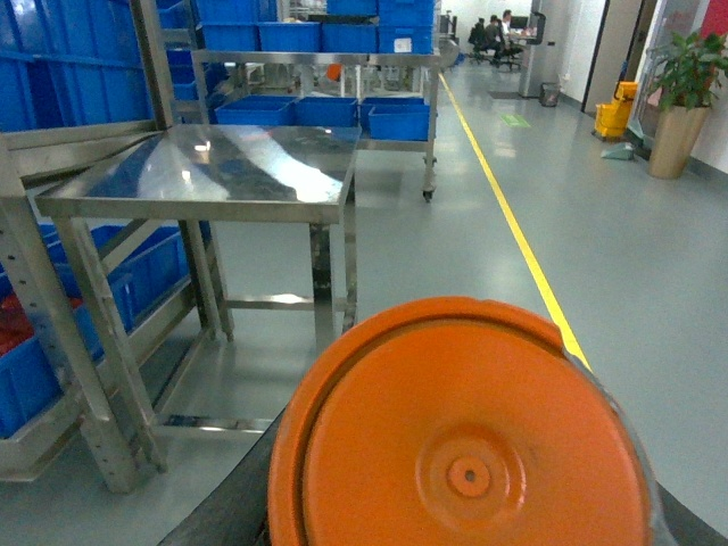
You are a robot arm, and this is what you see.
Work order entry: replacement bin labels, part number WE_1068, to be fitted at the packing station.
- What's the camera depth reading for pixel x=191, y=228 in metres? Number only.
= 1.451
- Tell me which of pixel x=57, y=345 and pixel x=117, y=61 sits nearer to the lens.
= pixel x=57, y=345
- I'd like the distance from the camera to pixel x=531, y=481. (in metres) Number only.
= 0.069
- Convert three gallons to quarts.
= 12 quarts
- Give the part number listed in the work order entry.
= The part number listed is WE_1068.
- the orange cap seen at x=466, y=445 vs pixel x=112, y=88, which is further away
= pixel x=112, y=88
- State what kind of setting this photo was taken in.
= An indoor warehouse or workshop
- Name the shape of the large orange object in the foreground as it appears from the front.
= Round, like a disc
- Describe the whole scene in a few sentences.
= A large round orange object fills the lower foreground of a long indoor work area. Behind it are metal tables and racks holding blue plastic bins, with a yellow line running along the grey floor. In the far background, people sit near desks, and a potted plant stands on the right.
